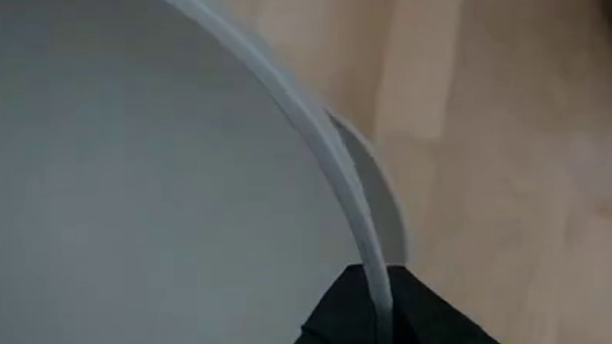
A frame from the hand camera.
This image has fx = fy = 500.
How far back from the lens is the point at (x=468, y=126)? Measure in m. Approx. 0.313 m
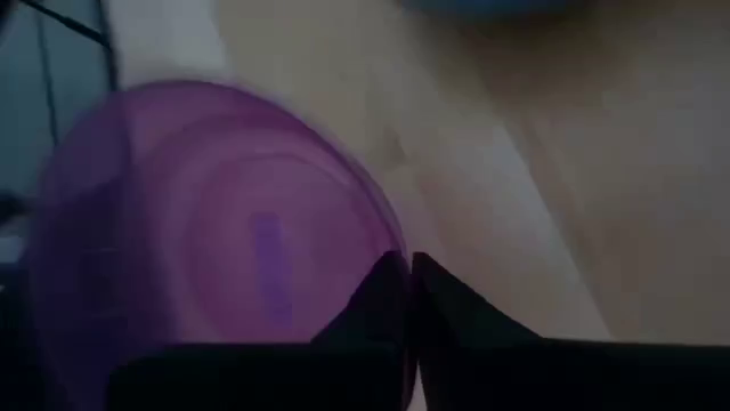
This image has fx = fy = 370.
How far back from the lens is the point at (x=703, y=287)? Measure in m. Approx. 0.111 m
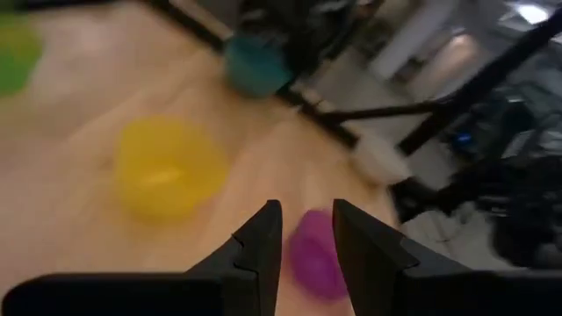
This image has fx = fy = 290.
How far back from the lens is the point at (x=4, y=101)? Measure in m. Approx. 0.284 m
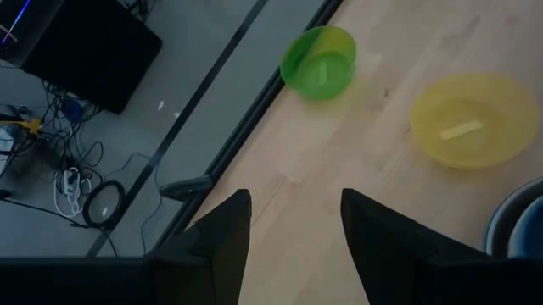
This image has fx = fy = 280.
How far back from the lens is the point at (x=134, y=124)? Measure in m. Approx. 1.742 m
